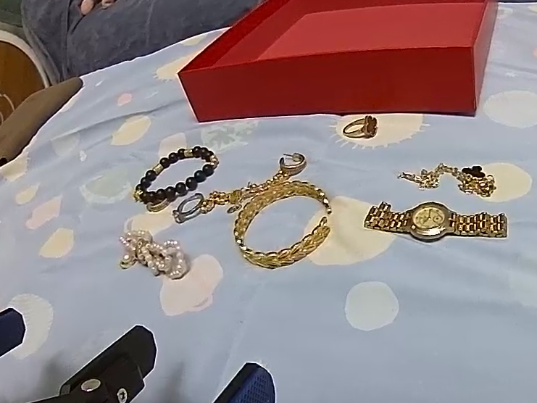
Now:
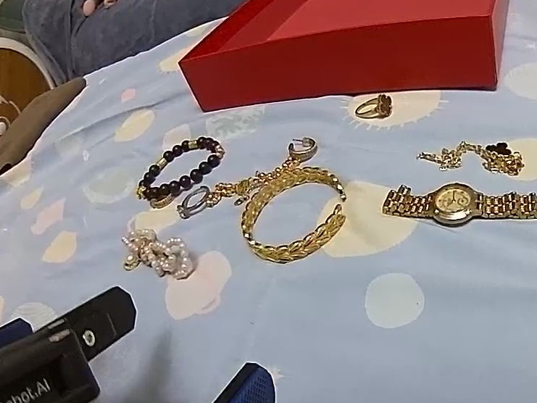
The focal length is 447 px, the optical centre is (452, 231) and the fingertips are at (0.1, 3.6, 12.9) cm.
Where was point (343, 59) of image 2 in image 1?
[332, 79]
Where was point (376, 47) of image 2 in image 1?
[364, 70]
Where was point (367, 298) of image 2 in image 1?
[347, 303]
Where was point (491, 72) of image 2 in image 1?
[471, 99]
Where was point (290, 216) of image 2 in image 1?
[279, 225]
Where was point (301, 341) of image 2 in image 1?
[286, 338]
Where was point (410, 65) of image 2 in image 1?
[395, 89]
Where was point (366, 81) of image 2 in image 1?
[353, 102]
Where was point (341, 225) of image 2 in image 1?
[326, 236]
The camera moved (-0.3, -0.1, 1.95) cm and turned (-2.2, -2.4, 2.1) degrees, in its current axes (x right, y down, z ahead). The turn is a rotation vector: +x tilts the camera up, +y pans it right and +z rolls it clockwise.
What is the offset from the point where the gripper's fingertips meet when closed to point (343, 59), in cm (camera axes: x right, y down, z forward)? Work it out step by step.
Match in image 1: (332, 79)
Lens distortion: too large to triangulate
Depth by eye ≈ 26.7 cm
Right of the camera ≈ -7.0 cm
Down from the camera ≈ -11.1 cm
From the fingertips = (right, down, depth) − fingertips = (-7.0, -11.1, 26.7) − (0.1, 3.6, 12.9) = (-7.1, -14.7, 13.8) cm
Between the fingers? no
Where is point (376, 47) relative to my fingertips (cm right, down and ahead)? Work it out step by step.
Match in image 1: (364, 70)
Lens distortion: too large to triangulate
Depth by eye ≈ 25.8 cm
Right of the camera ≈ -4.7 cm
Down from the camera ≈ -11.4 cm
From the fingertips = (right, down, depth) − fingertips = (-4.7, -11.4, 25.8) − (0.1, 3.6, 12.9) = (-4.8, -15.0, 12.9) cm
Between the fingers? no
